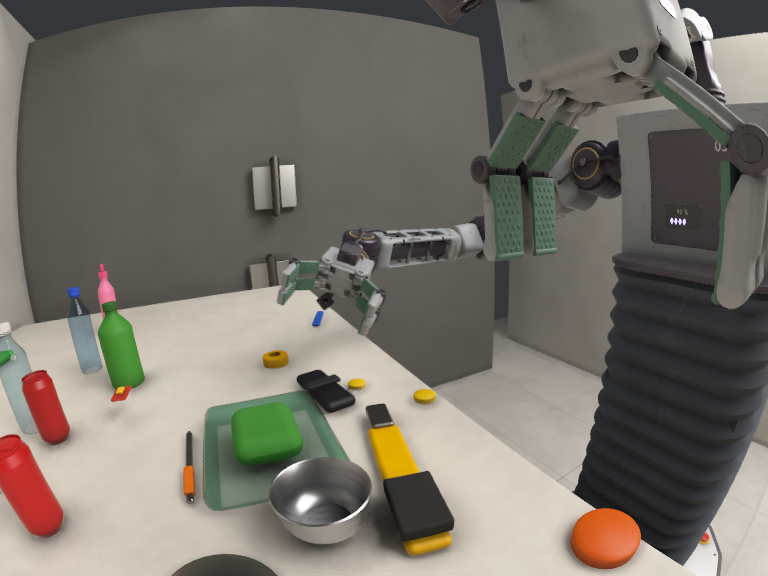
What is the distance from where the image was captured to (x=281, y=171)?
1.575m

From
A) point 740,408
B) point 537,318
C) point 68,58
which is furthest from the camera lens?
point 537,318

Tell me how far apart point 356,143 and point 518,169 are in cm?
170.2

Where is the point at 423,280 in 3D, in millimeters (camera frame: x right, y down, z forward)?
(224, -43, 2043)

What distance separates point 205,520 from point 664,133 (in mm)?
837

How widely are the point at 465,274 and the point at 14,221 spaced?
2515mm

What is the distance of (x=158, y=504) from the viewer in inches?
12.45

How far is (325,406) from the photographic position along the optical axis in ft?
1.751

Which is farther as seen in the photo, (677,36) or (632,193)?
(632,193)

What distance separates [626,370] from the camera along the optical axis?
47.5 cm

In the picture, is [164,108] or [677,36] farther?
[164,108]

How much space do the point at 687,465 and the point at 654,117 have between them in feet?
1.829

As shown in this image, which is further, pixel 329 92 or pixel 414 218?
pixel 414 218

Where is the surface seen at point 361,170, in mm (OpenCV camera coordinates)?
(-115, -601, 1782)

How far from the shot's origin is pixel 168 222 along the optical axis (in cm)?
144.3

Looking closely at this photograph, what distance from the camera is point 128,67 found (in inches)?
47.05

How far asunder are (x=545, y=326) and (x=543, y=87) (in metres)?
2.637

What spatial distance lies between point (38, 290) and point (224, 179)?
112.2 centimetres

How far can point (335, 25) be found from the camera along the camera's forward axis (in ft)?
5.131

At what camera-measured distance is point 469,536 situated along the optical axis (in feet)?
0.943

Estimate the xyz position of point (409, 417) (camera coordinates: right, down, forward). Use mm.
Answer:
(38, 194, 517)

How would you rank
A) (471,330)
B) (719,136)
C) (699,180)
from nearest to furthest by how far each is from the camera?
(719,136)
(699,180)
(471,330)

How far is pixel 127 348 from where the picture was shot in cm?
59.4
